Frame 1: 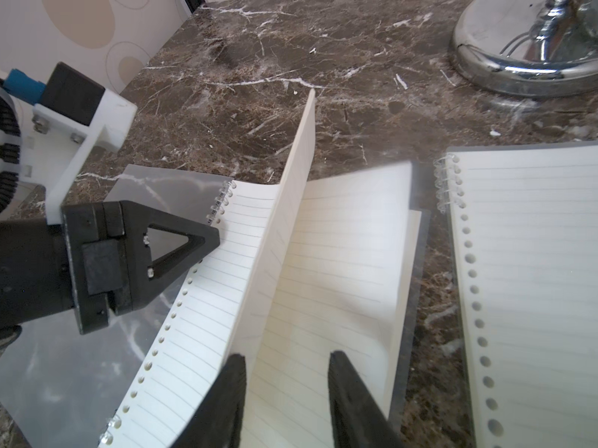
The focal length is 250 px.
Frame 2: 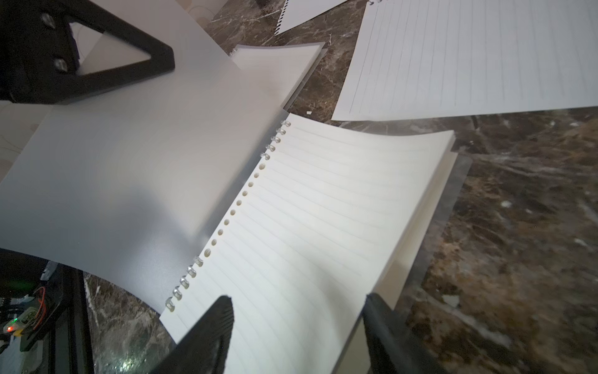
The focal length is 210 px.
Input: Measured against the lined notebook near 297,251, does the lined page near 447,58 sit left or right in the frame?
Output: right
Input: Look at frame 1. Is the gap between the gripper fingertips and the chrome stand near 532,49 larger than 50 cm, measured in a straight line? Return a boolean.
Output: False
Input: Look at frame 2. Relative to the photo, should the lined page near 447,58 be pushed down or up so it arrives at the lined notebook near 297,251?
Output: down
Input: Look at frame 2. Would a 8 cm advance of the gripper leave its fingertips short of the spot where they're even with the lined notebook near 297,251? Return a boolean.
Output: False
